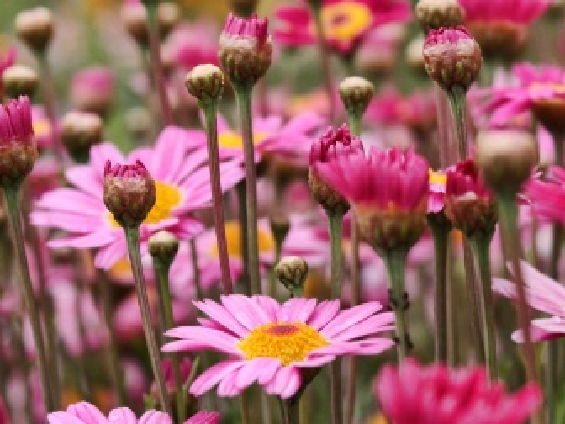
<question>Does the gap between the lens and the spot at (x=464, y=199) exceed 500 mm?</question>
<answer>no</answer>
<question>If you stretched a string from the green stem at pixel (x=249, y=184) straight to the spot at (x=512, y=169), how long would it be? Answer in millimetres. A rough figure will do.</question>
<answer>80 mm</answer>
<question>How far is the pink flower head seen from side at pixel (x=278, y=340) from the yellow disc floret at pixel (x=281, y=342)? Answer in millimetres. A rough figure will do.</question>
<answer>1 mm</answer>
<question>Compute the depth of the yellow disc floret at pixel (x=281, y=342) in camera coordinates. Answer in millimetres. A rough figure will do.</question>
<answer>324 mm</answer>
<question>If you stretched a string from the spot at (x=464, y=199) straight to the flower bud at pixel (x=244, y=49), how long would it be? Answer in millimetres. A rough figure will do.</question>
<answer>62 mm</answer>
